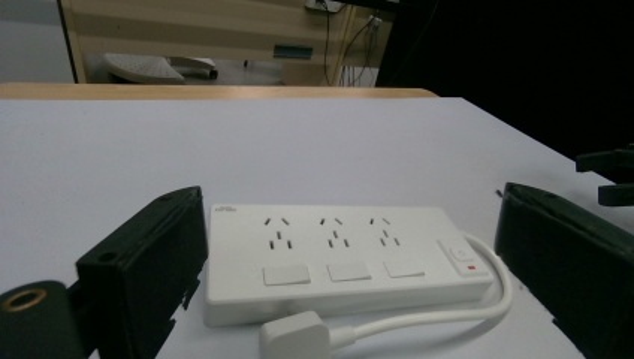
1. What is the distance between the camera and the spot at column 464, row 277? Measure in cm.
about 25 centimetres
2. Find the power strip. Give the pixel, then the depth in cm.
column 337, row 255, 24 centimetres
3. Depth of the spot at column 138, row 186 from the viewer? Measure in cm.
about 28 centimetres
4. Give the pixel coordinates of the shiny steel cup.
shiny steel cup not visible
